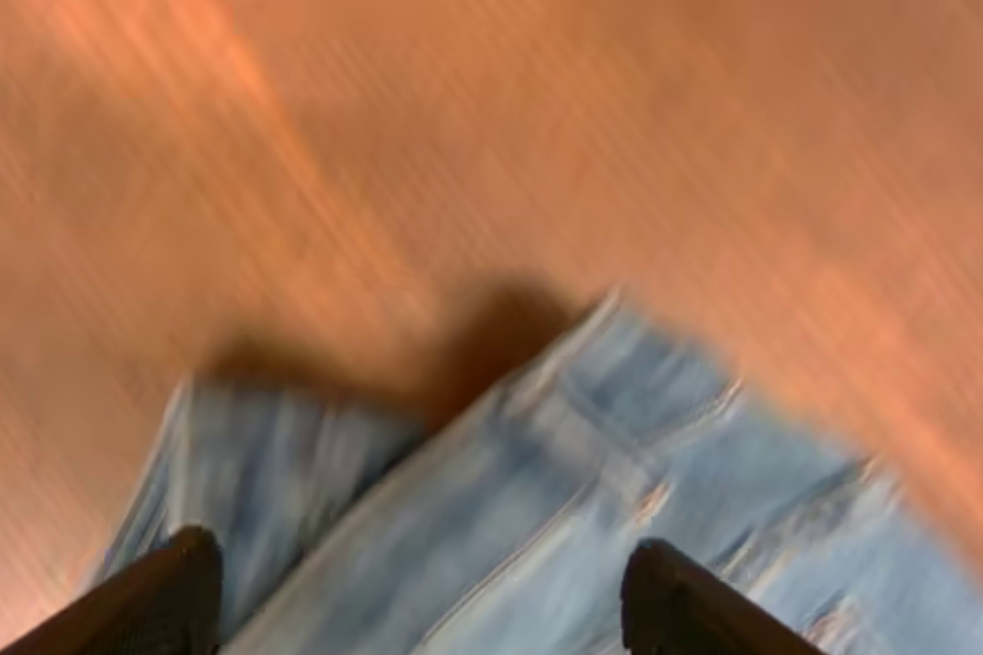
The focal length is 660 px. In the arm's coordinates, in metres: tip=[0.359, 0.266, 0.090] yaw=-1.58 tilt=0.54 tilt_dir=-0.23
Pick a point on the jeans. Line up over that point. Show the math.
Jeans: pixel (429, 551)
Spot straight below the gripper: (380, 471)
Gap right in the picture ≈ 0.014 m
Gap up in the picture ≈ -0.022 m
Picture right, in the arm's axes = (cos(yaw), sin(yaw)) = (cos(-1.58), sin(-1.58)) = (-0.009, -1.000)
Picture up, in the arm's axes = (-sin(yaw), cos(yaw)) = (1.000, -0.009)
Move = gap right · picture right + gap up · picture up = 0.014 · (-0.009, -1.000) + (-0.022) · (1.000, -0.009) = (-0.022, -0.014) m
New position = tip + move = (0.359, 0.266) + (-0.022, -0.014) = (0.337, 0.252) m
Length of the move = √((-0.022)² + (-0.014)²) = 0.026 m
Lined up to begin with (within 0.02 m)? 0.026 ≥ 0.02, so no
